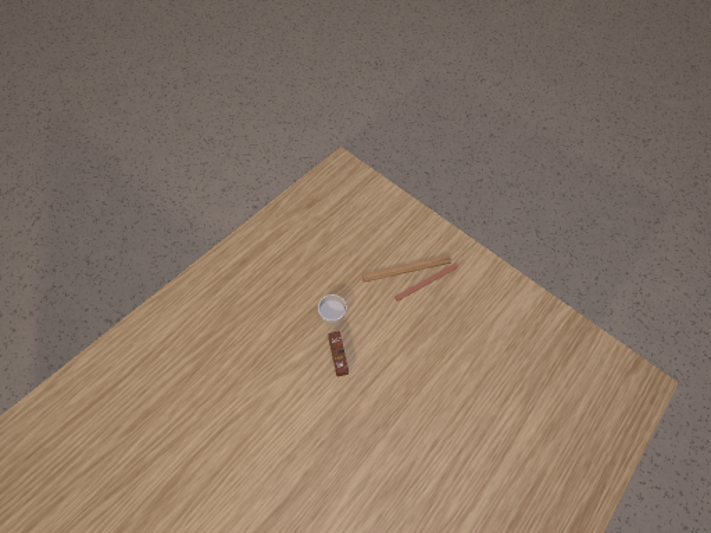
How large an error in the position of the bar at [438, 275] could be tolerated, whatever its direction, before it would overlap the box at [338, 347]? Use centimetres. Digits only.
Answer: 11
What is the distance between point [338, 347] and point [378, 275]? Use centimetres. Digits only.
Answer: 14
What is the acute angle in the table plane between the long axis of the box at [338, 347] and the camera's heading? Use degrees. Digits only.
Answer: 18
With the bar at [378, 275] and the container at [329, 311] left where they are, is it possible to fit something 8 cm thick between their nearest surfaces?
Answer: No
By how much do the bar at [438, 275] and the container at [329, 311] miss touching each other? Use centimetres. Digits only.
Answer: 8
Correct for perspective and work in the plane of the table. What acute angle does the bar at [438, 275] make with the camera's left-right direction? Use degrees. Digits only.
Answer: 31
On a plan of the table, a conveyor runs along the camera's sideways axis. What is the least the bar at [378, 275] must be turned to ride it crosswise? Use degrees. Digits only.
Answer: 71
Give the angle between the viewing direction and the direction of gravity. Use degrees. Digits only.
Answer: 29
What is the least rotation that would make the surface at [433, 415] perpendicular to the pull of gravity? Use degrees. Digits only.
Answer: 0
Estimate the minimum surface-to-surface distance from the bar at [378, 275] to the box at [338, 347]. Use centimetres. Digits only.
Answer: 10
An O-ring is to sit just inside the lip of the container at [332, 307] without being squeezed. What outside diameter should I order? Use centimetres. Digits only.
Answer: 4
